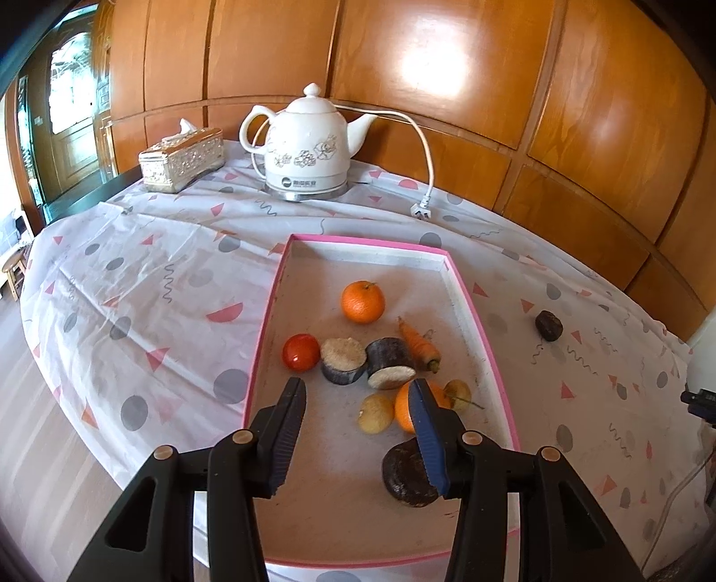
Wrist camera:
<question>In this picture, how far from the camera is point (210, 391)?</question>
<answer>around 188 millimeters</answer>
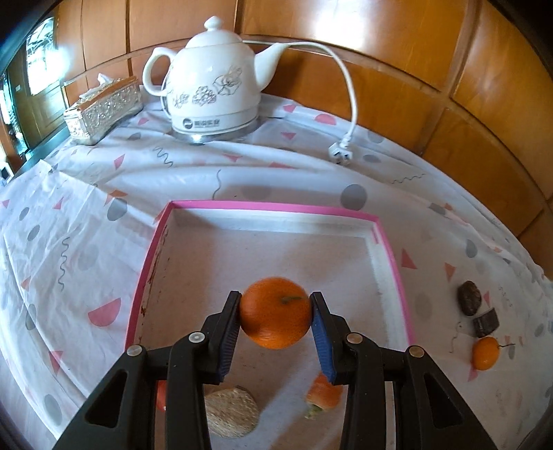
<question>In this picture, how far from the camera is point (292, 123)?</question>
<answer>around 336 millimeters</answer>
